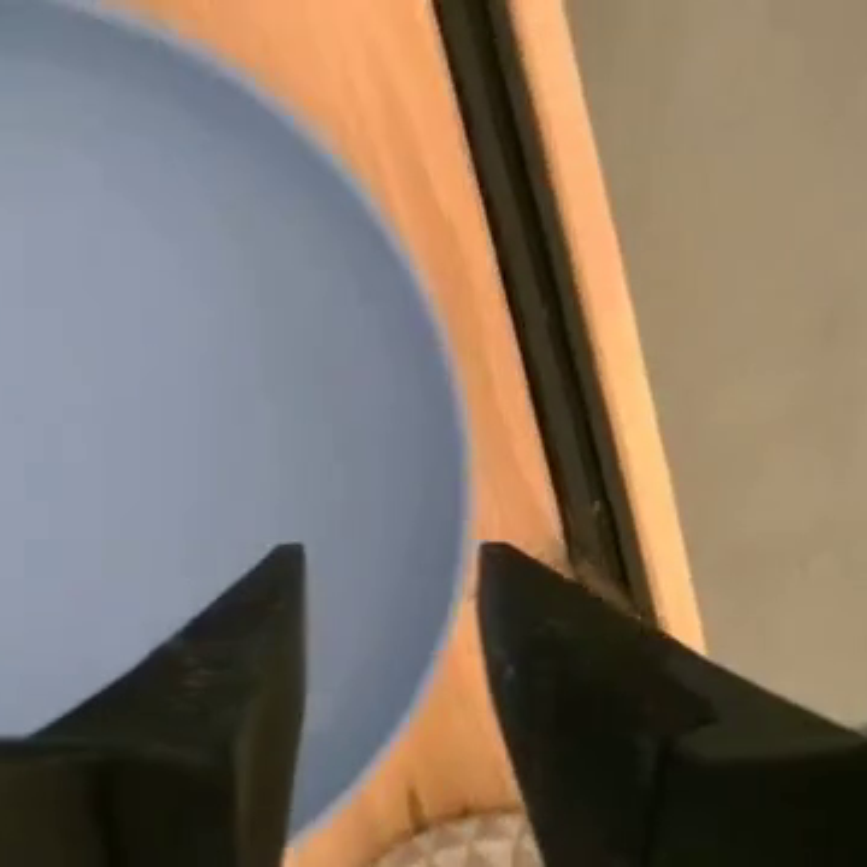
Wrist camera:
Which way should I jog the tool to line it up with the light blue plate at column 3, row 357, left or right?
left
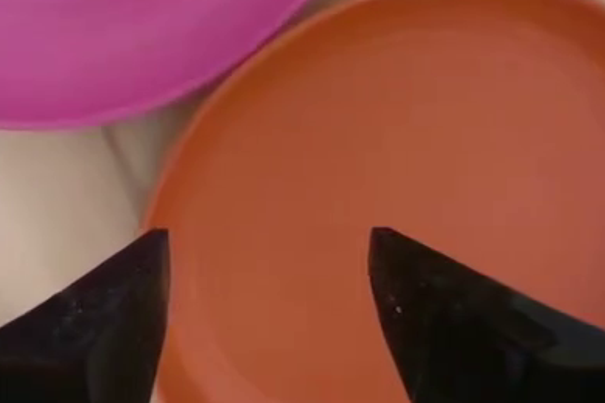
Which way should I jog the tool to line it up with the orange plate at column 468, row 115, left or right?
right
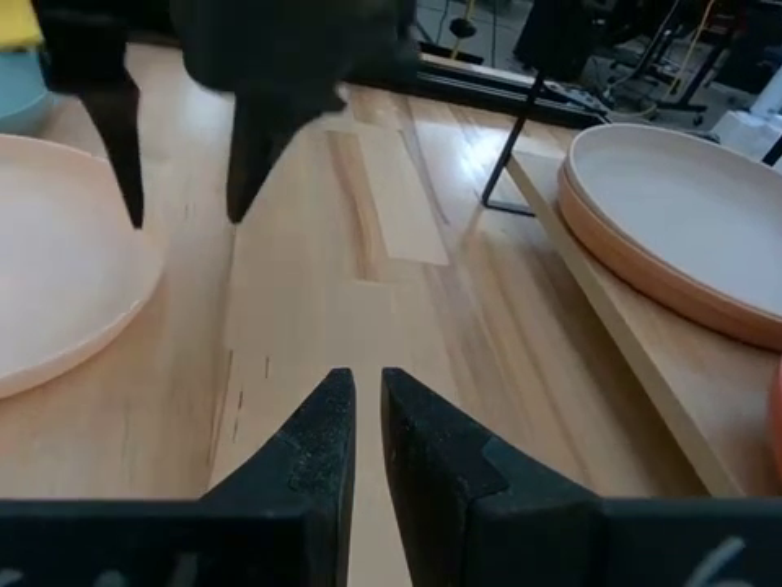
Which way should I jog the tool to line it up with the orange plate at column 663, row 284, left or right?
right
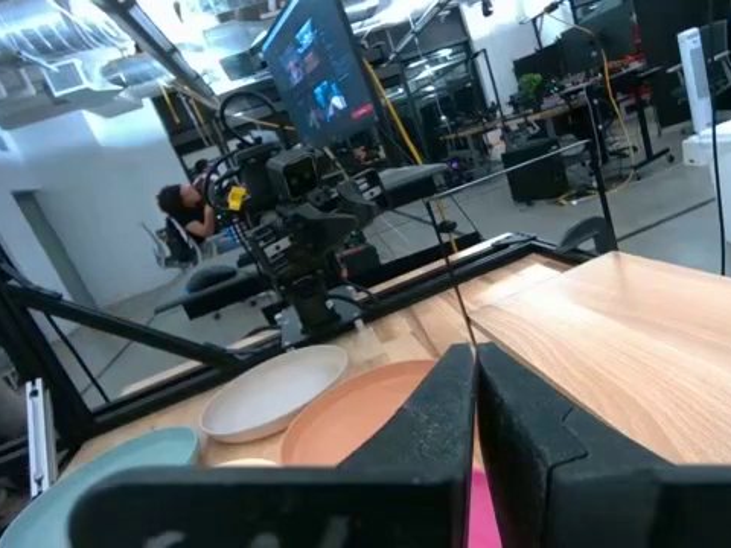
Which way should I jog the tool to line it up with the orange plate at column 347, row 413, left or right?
left
